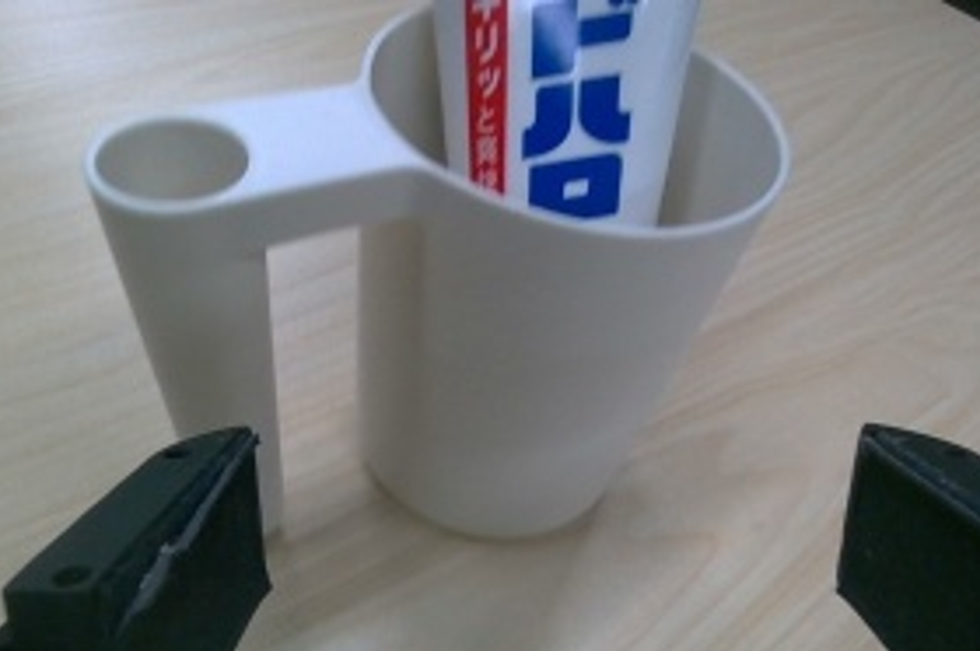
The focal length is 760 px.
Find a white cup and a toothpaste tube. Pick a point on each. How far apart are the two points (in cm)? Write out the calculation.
White cup: pixel (533, 309), depth ≈ 12.1 cm
Toothpaste tube: pixel (558, 68), depth ≈ 13.2 cm
Offset across the image ≈ 4.4 cm
Depth offset = 13.2 - 12.1 = 1.1 cm
Straight-line distance = √(offset across the image² + depth offset²) = √(4.4² + 1.1²) = 4.5 cm
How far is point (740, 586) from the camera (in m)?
0.191
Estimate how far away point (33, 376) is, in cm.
19.6
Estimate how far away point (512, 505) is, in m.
0.171
